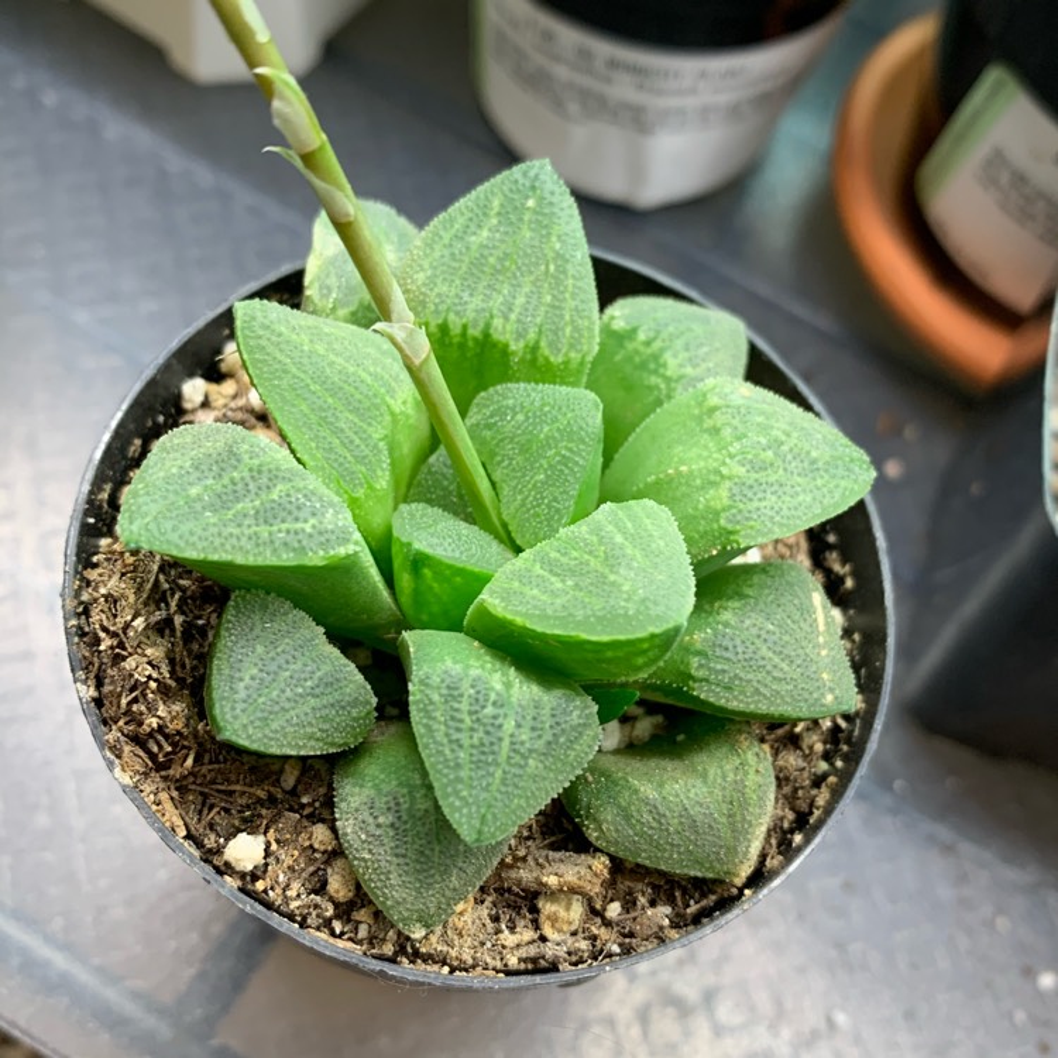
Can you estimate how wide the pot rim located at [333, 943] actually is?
3.0 inches
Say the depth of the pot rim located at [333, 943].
6.7 inches
